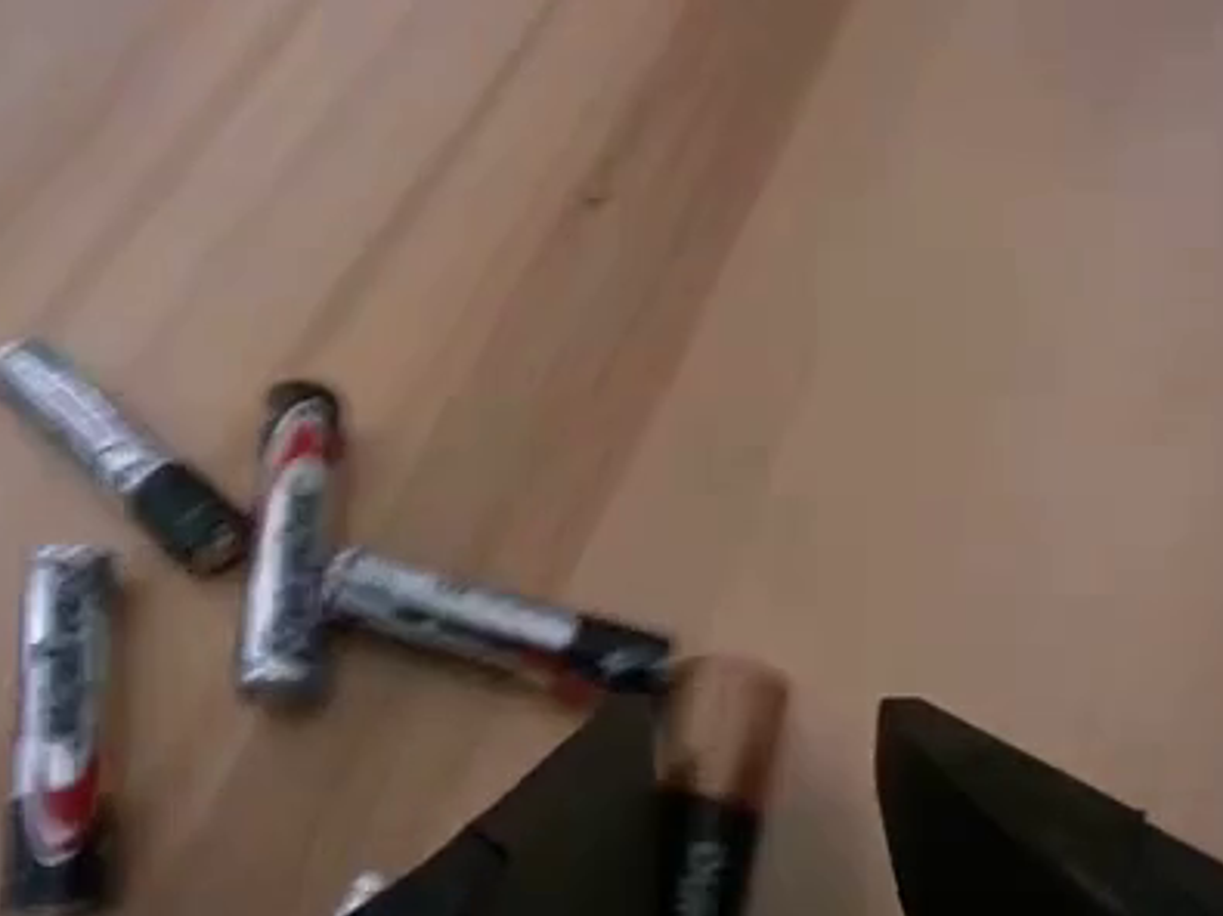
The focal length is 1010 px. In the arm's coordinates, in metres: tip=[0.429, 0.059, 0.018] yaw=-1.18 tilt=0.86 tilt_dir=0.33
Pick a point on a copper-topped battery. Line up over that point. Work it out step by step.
Copper-topped battery: pixel (701, 837)
Going straight down, the gripper lands at: (762, 754)
Offset right in the image ≈ -0.008 m
Offset up in the image ≈ -0.011 m
Image right, in the arm's axes = (cos(yaw), sin(yaw)) = (cos(-1.18), sin(-1.18)) = (0.381, -0.925)
Image up, in the arm's axes = (-sin(yaw), cos(yaw)) = (0.925, 0.381)
Move = offset right × image right + offset up × image up = -0.008 × (0.381, -0.925) + (-0.011) × (0.925, 0.381) = (-0.013, 0.003) m
Target = tip + move = (0.429, 0.059) + (-0.013, 0.003) = (0.416, 0.062) m
Distance to move = √((-0.013)² + 0.003²) = 0.013 m
Lined up already (within 0.02 m)? 0.013 < 0.02, so yes
